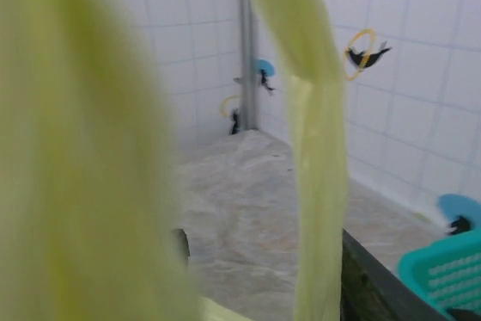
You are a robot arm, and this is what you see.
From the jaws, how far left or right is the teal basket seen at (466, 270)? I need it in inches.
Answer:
8.9in to the right to line up with the teal basket seen at (466, 270).
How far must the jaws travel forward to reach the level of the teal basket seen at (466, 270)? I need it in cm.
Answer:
About 18.2cm along the axis.
